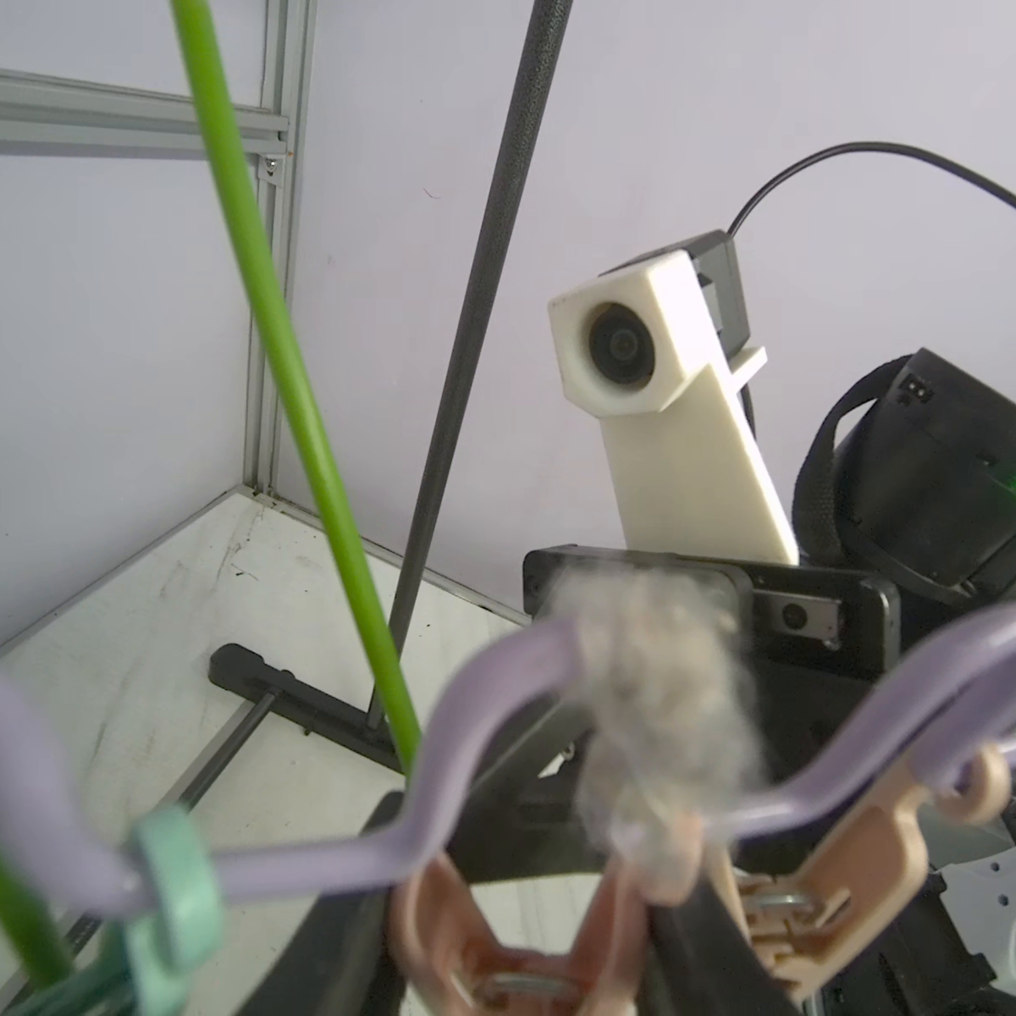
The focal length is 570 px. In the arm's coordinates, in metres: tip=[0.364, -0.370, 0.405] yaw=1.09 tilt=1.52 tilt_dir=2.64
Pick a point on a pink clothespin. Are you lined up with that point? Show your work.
Pink clothespin: at (428, 913)
Where the gripper would land if lowered straight down: (501, 875)
Gap right in the image ≈ -0.014 m
Gap up in the image ≈ -0.016 m
Image right, in the arm's axes = (cos(yaw), sin(yaw)) = (cos(1.09), sin(1.09)) = (0.462, 0.887)
Image up, in the arm's axes = (-sin(yaw), cos(yaw)) = (-0.887, 0.462)
Move = gap right × image right + gap up × image up = -0.014 × (0.462, 0.887) + (-0.016) × (-0.887, 0.462) = (0.008, -0.020) m
Goal = tip + move = (0.364, -0.370) + (0.008, -0.020) = (0.372, -0.390) m
Distance to move = √(0.008² + (-0.020)²) = 0.022 m
Lined up (within 0.02 m)? 0.022 ≥ 0.02, so no
